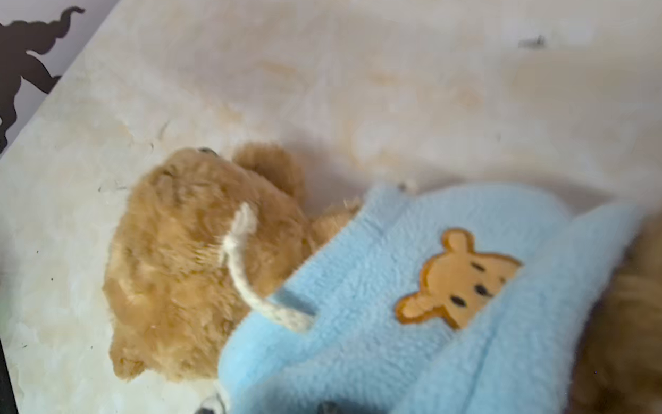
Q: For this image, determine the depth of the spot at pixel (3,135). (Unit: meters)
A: 0.484 meters.
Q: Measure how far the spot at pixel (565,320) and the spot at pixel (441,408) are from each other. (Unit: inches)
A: 1.3 inches.
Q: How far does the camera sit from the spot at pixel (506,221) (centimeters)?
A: 12.7 centimeters.
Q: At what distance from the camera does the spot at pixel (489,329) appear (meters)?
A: 0.093 meters.
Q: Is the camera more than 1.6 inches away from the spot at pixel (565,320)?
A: Yes.
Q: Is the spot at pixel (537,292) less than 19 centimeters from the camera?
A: Yes.
